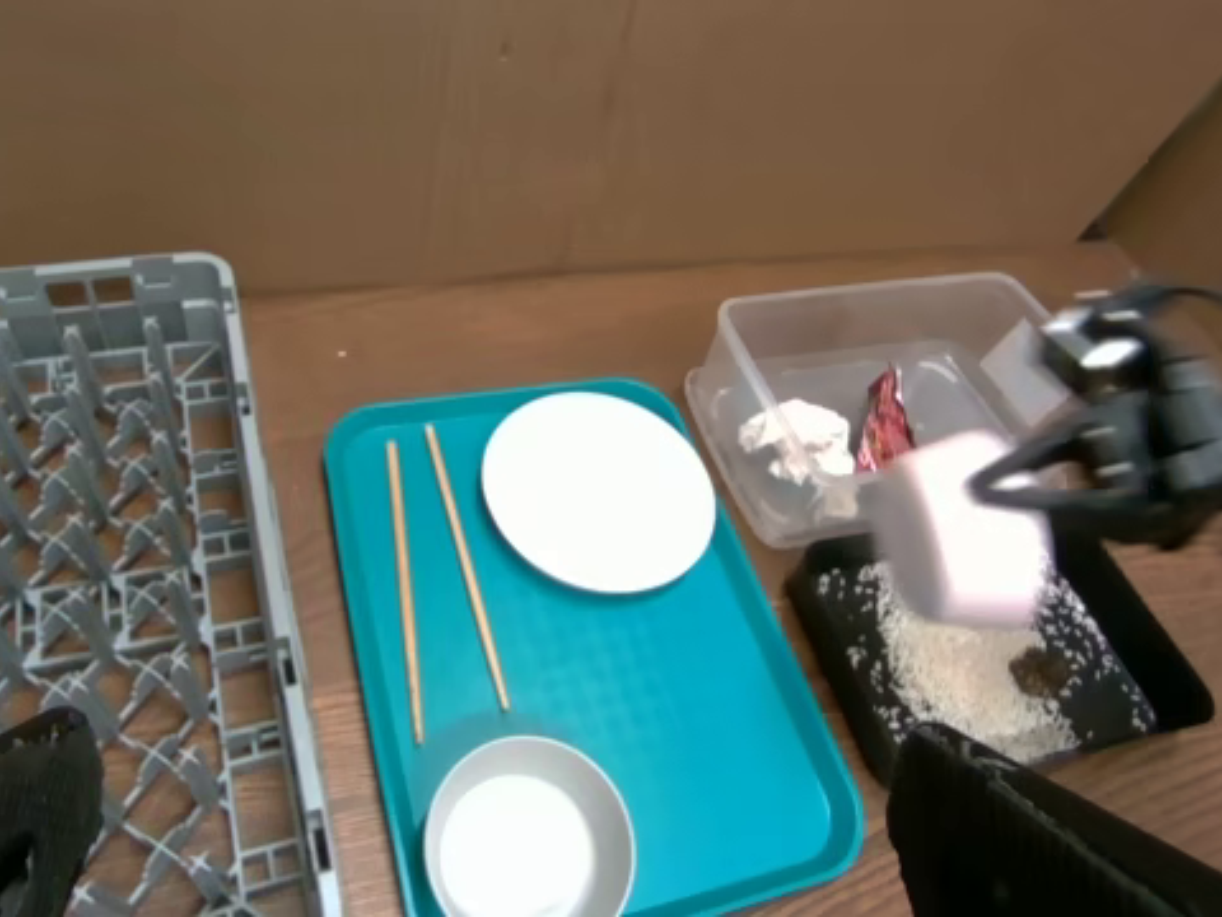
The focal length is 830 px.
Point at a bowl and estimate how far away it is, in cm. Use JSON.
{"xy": [528, 836], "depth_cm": 50.3}
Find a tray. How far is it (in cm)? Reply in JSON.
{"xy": [658, 678], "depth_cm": 58.3}
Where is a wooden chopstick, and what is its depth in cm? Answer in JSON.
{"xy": [477, 599], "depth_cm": 59.6}
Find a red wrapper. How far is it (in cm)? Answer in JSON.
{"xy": [879, 434], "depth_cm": 71.0}
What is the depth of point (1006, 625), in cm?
45.1
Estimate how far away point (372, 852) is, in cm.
49.4
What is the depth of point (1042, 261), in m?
0.956
